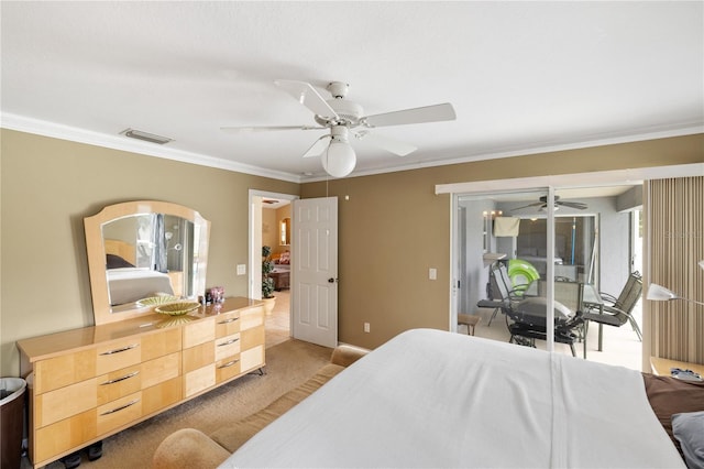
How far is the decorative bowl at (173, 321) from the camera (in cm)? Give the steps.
Edges: (155, 324), (197, 317)
True span ~ 38.3 cm
Apparent span = sqrt((197 - 155)**2 + (324 - 317)**2) = 43 px
Focal length ~ 310 px
Distance = focal length * true span / apparent span = 310 * 38.3 / 43 = 276.1 cm
